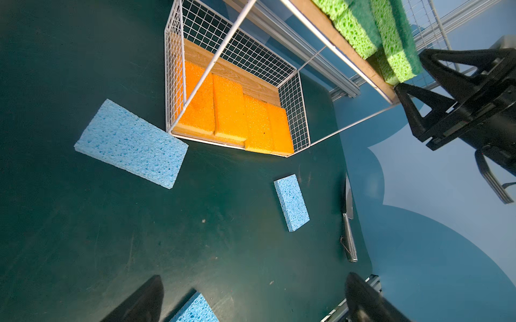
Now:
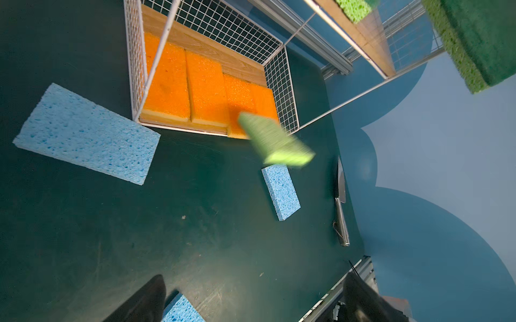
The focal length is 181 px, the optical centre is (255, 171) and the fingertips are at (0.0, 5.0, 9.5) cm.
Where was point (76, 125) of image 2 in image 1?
[122, 134]
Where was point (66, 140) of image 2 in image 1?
[113, 146]
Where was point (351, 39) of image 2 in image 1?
[361, 71]
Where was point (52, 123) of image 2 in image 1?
[104, 132]
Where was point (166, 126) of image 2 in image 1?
[192, 138]
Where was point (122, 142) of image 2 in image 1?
[157, 150]
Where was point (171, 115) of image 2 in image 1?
[199, 128]
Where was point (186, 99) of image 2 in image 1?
[212, 115]
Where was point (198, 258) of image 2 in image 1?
[214, 261]
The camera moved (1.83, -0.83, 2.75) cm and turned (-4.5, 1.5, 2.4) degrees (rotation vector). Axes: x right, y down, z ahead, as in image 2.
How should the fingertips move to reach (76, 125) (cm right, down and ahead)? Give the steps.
Same point in image 1: (122, 134)
Lens distortion: small
With the camera's turn undone = (122, 134) rotated by (4.5, -1.5, -2.4) degrees = (110, 124)
Shift in x = 110 - 76 = 34 px
Pixels from centre = 110 - 255 = -145 px
Depth = (focal length × move right - pixels from centre × move ahead) / shift = (181 × 1.83 - (-145) × 2.75) / 34 = (331.23 - (-398.75)) / 34 = 729.98 / 34 = 21.5 cm
Right of the camera ≈ -21.3 cm
Down from the camera ≈ -5.2 cm
From the fingertips = (right, down, depth) - fingertips = (-21.3, -5.2, 21.5) - (0.0, 5.0, 9.5) = (-21.3, -10.2, 12.0) cm
Between the fingers? no
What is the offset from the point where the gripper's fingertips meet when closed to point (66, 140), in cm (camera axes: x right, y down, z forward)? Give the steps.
Same point in image 1: (113, 146)
Lens distortion: small
With the camera's turn undone = (113, 146) rotated by (4.5, -1.5, -2.4) degrees = (102, 137)
Shift in x = 102 - 66 = 36 px
Pixels from centre = 102 - 255 = -153 px
Depth = (focal length × move right - pixels from centre × move ahead) / shift = (181 × 1.83 - (-153) × 2.75) / 36 = (331.23 - (-420.75)) / 36 = 751.98 / 36 = 20.9 cm
Right of the camera ≈ -21.9 cm
Down from the camera ≈ -3.4 cm
From the fingertips = (right, down, depth) - fingertips = (-21.9, -3.4, 20.9) - (0.0, 5.0, 9.5) = (-21.9, -8.4, 11.4) cm
Between the fingers? no
